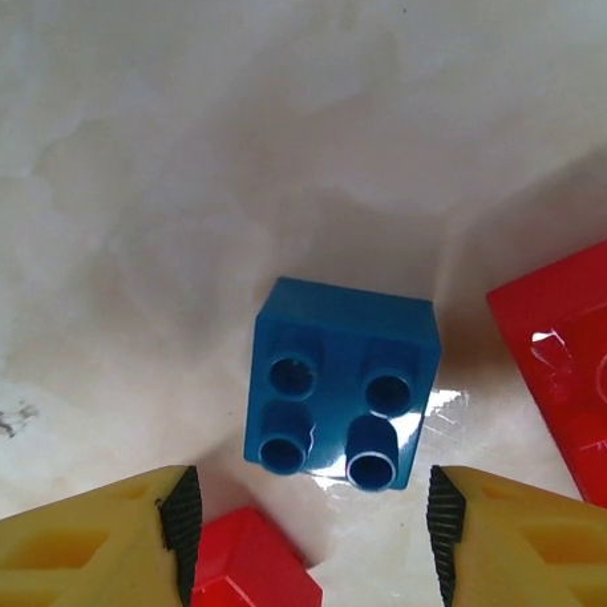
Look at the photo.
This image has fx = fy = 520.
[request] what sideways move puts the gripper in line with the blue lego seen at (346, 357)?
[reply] 0.5 cm to the right.
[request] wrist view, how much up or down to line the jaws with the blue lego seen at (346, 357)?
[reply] 2.4 cm up in the wrist view.
